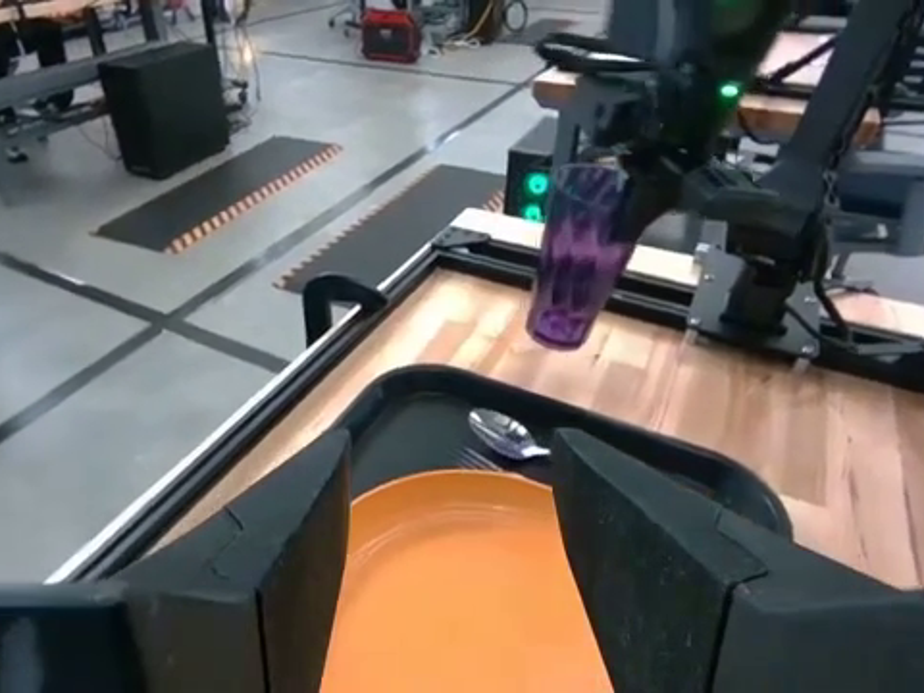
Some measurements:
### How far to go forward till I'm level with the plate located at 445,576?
Around 0.260 m.

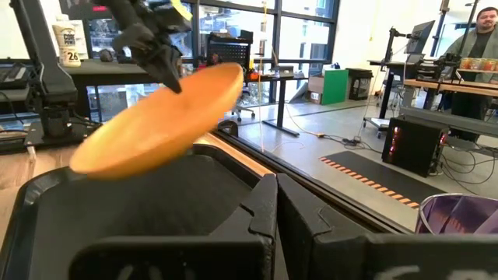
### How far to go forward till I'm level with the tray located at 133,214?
Around 0.221 m.

